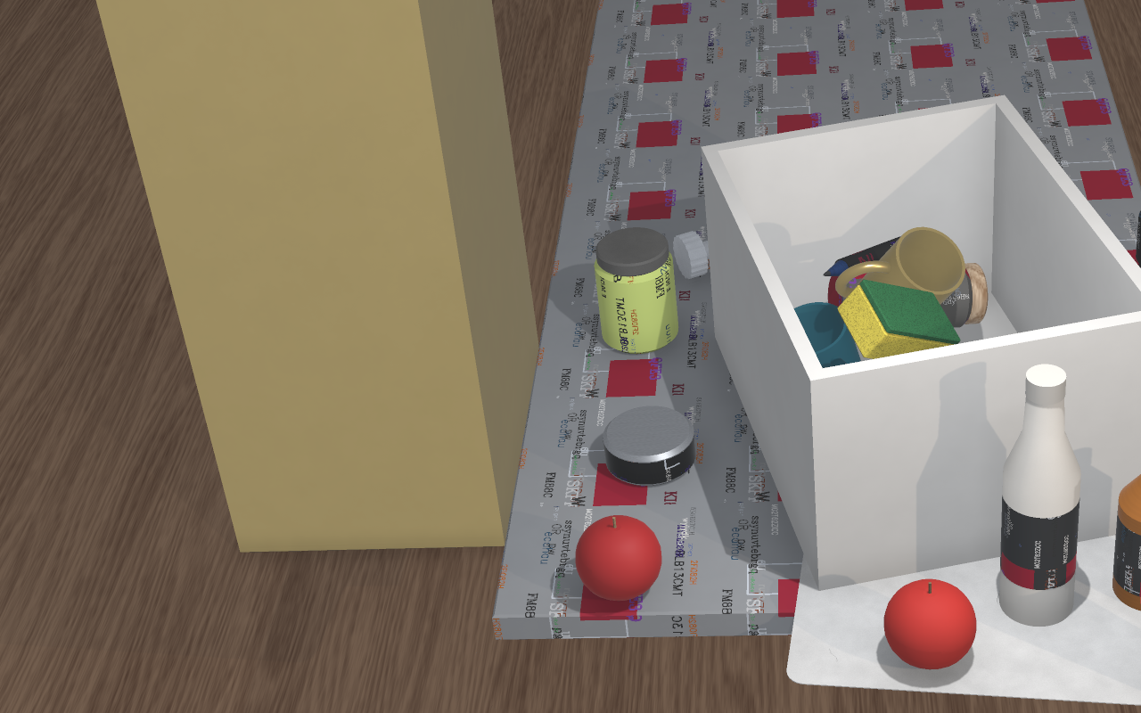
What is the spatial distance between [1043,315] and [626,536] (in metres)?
0.487

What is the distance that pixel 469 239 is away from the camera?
2.797 metres

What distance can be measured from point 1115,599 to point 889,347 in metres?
0.279

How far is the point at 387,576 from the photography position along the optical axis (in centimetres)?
298.7

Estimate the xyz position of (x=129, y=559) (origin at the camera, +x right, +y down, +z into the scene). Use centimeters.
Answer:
(-70.0, 32.2, 308.6)

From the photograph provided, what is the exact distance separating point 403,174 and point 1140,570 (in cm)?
134.4

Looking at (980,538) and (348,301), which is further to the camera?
(348,301)

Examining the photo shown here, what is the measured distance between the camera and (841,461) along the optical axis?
1.575 m

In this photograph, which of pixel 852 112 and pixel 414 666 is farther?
pixel 414 666

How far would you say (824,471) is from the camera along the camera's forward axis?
157.8cm

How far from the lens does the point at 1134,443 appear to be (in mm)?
1615

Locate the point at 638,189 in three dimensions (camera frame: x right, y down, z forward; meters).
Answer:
(0.079, -0.193, 2.242)

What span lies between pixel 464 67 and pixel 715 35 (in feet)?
1.406

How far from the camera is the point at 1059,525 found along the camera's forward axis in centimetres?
152.8

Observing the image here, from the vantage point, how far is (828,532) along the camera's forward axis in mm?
1615

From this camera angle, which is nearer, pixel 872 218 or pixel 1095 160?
pixel 872 218

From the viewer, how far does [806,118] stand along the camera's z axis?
7.674 feet
